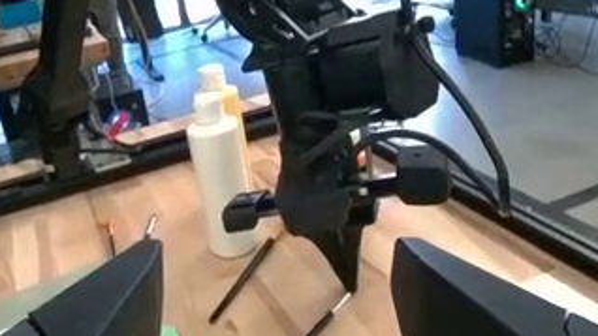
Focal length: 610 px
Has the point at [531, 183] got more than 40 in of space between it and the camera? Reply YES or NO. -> YES
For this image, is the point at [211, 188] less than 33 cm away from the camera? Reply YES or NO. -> NO
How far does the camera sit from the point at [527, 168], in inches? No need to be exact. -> 101
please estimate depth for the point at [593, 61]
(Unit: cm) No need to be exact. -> 352
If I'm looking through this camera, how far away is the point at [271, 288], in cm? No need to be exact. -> 56
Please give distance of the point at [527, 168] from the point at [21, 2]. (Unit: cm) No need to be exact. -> 206
